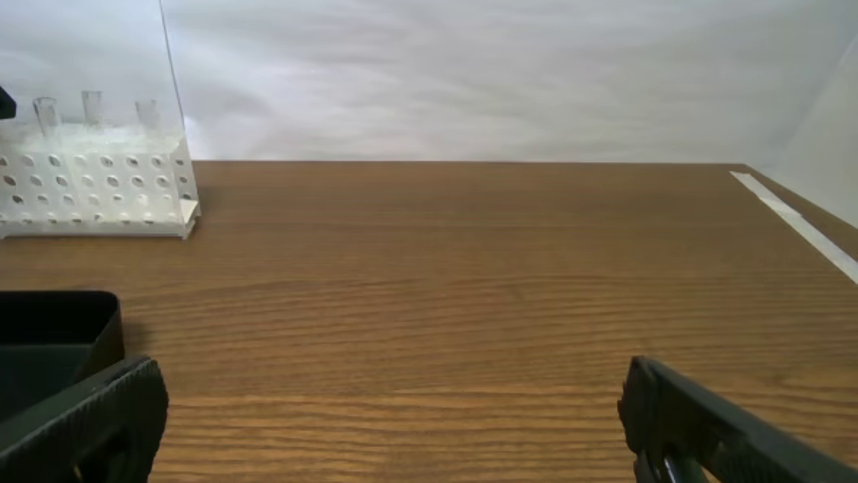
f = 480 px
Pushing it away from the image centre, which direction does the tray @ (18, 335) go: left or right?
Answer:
left
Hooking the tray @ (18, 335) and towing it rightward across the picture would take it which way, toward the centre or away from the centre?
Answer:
toward the centre
